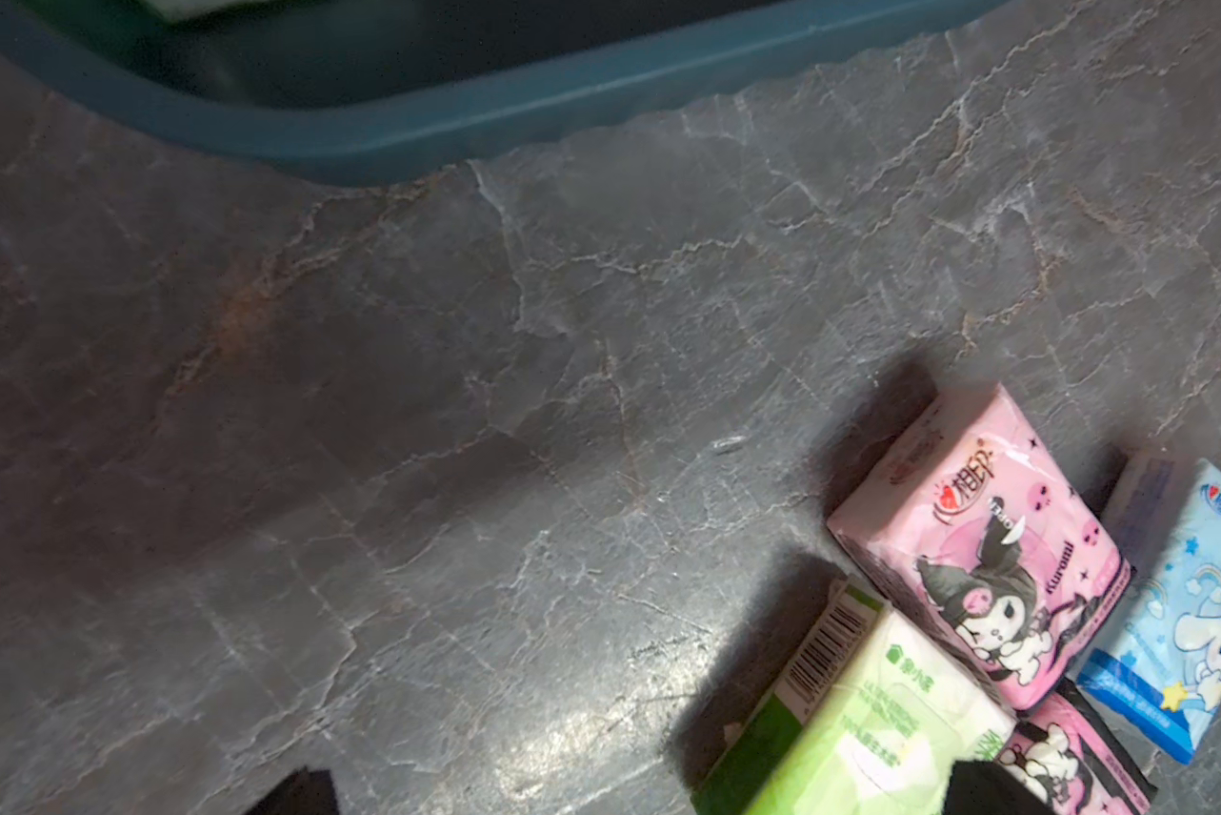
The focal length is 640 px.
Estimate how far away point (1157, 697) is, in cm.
18.7
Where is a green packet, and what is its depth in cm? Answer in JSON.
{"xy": [818, 802], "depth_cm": 16.0}
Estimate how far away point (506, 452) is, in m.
0.162
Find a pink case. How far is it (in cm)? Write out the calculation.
Position in the image: (970, 531)
Opposite edges: (892, 446), (1097, 629)
Size in the image = sqrt((1097 - 892)^2 + (629 - 446)^2) = 275 px
True size: about 7.4 cm
Depth = focal length * true size / size in the image = 640 * 7.4 / 275 = 17.2 cm
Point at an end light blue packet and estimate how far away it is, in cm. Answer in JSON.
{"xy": [1212, 555], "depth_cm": 18.8}
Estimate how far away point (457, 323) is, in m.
0.156
